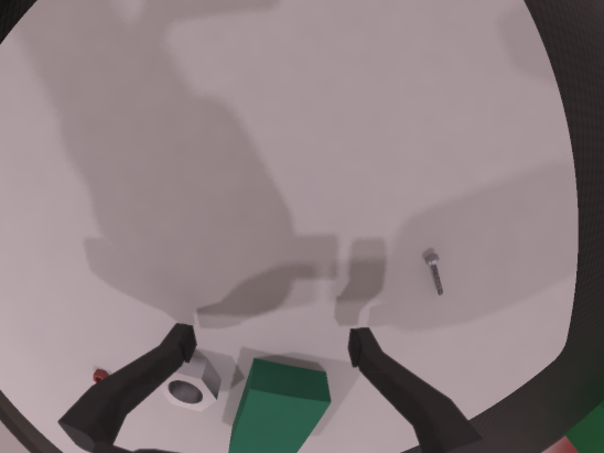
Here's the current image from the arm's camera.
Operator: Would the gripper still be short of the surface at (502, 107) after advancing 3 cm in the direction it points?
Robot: nope
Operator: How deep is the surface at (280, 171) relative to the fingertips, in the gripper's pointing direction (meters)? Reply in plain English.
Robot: Only counting the approach direction, the surface at (280, 171) is forward of the fingertip plane by 0.012 m.
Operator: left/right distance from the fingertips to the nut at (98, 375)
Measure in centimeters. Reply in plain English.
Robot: The arm's lateral step to align the jaws with the nut at (98, 375) is 12.6 cm left.
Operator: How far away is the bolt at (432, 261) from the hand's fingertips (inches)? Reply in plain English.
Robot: The bolt at (432, 261) sits 3.4 in from the gripper's fingertips.
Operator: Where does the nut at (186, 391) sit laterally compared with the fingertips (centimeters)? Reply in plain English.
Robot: The off-center distance of the nut at (186, 391) from the gripper centerline is 5.5 cm left.
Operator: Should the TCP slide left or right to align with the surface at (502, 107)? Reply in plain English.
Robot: Relative to my fingers, the surface at (502, 107) is on my right.
